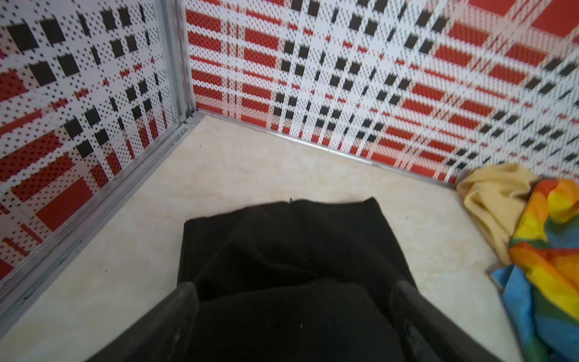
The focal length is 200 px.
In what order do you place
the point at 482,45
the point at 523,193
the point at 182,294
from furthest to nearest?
the point at 523,193 > the point at 482,45 > the point at 182,294

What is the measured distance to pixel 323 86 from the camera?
1.483 feet

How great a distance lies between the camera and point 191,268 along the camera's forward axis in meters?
0.23

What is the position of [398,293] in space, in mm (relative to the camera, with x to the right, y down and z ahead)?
(44, 45, 86)

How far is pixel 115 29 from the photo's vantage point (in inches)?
11.82

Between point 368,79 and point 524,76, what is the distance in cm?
28.7

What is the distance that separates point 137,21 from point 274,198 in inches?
13.85

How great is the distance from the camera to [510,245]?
402mm

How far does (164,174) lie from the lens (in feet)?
1.12

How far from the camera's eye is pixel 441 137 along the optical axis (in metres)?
0.50

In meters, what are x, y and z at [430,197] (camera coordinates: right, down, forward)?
(0.315, 0.040, 0.467)

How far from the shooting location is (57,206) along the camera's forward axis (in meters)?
0.28

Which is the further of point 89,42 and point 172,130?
point 172,130

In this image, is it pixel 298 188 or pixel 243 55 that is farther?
pixel 243 55

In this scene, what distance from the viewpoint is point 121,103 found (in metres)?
0.34

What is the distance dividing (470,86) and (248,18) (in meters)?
0.46

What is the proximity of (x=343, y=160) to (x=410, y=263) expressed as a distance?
24.0cm

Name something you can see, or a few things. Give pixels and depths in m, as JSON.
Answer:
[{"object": "pale yellow cloth", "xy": [488, 194], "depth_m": 0.447}, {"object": "large plain matte black cloth", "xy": [291, 244], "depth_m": 0.294}]
